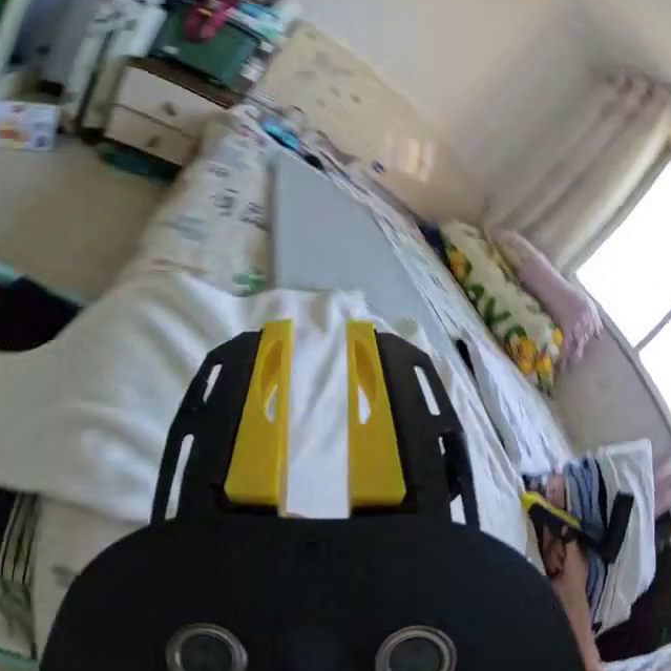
- Which is the closer of the two, the spot at (x=405, y=323) or the spot at (x=352, y=230)?
a) the spot at (x=352, y=230) b) the spot at (x=405, y=323)
- b) the spot at (x=405, y=323)
- For the spot at (x=308, y=191) and the spot at (x=500, y=291), whose distance to the camera is larger?
a) the spot at (x=308, y=191) b) the spot at (x=500, y=291)
- b) the spot at (x=500, y=291)
- Is the spot at (x=511, y=511) in front of the spot at (x=278, y=81), as seen from the camera?
a) No b) Yes
- b) Yes
- depth from camera for the spot at (x=341, y=155)
a) 560 cm b) 134 cm c) 348 cm d) 216 cm
- b) 134 cm
